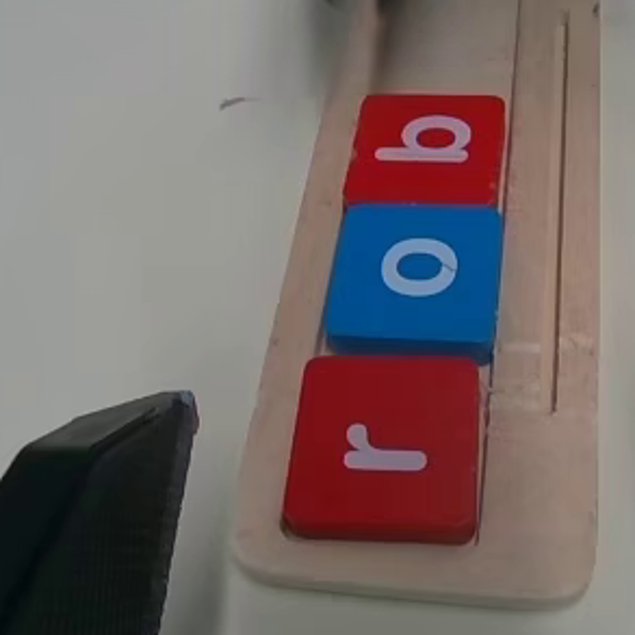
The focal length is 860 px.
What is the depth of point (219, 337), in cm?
15.3
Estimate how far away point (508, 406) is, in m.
0.13
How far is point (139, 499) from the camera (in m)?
0.09
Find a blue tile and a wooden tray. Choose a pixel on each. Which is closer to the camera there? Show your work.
Blue tile: pixel (415, 271), depth: about 14.4 cm
Wooden tray: pixel (497, 18), depth: about 18.7 cm
Comparison: 14.4 < 18.7
Closer: blue tile
